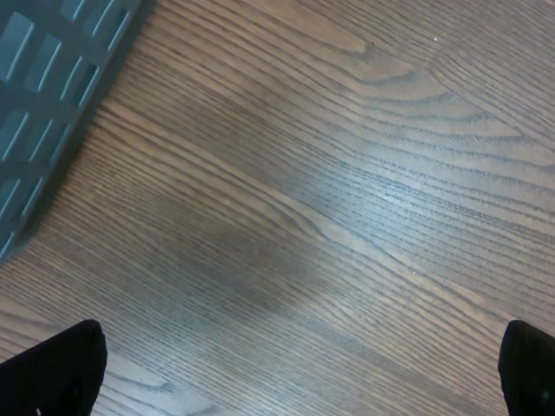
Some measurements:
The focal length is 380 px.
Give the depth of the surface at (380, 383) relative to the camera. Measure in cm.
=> Around 27.6 centimeters
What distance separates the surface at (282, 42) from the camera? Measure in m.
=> Around 0.266 meters
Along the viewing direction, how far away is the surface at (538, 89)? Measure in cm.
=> Around 26.4 centimeters
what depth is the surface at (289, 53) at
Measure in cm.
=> Around 26.6 centimeters
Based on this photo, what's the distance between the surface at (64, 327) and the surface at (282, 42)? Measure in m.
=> Around 0.259 meters
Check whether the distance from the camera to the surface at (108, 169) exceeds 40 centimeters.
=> No
